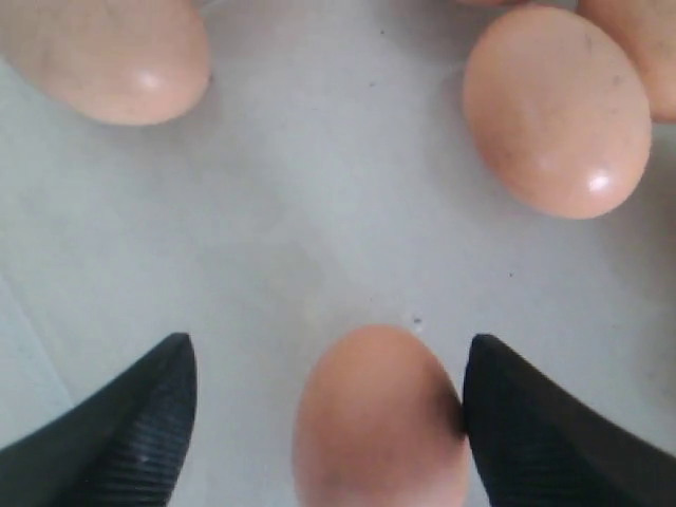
How far is it from the point at (x=417, y=463) over to the point at (x=296, y=390), in centimeters?

6.1 cm

How far is it from the point at (x=382, y=386) over to the point at (x=421, y=168), in centimeters?

7.8 cm

How far is it from the point at (x=144, y=177) over to the point at (x=567, y=423), in centimeters?

12.9 cm

